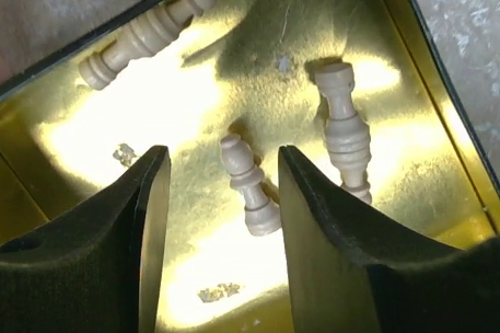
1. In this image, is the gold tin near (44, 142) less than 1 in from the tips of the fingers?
no
